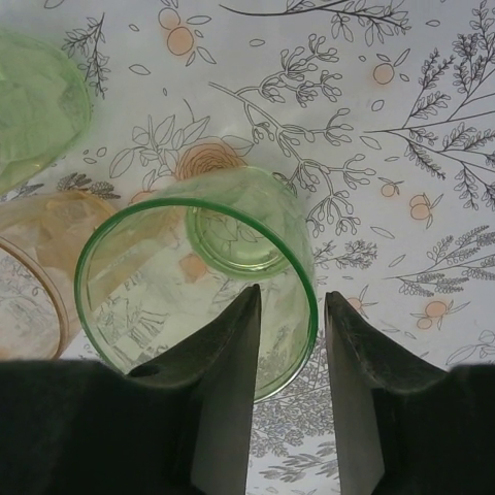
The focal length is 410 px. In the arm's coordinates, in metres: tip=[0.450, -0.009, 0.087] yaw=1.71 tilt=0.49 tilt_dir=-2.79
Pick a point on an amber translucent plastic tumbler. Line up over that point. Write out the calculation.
Amber translucent plastic tumbler: at (6, 278)
Where the gripper would land: (309, 230)
Gap right in the image: about -0.186 m
Gap up in the image: about -0.039 m
Image right, in the arm's axes = (cos(yaw), sin(yaw)) = (cos(1.71), sin(1.71)) = (-0.139, 0.990)
Image up, in the arm's axes = (-sin(yaw), cos(yaw)) = (-0.990, -0.139)
Move = gap right * image right + gap up * image up = -0.186 * (-0.139, 0.990) + (-0.039) * (-0.990, -0.139) = (0.064, -0.179) m
Target = tip + move = (0.450, -0.009) + (0.064, -0.179) = (0.514, -0.188) m
Distance to move = sqrt(0.064^2 + (-0.179)^2) = 0.190 m
Lined up to begin with (within 0.02 m)? 0.190 >= 0.02, so no
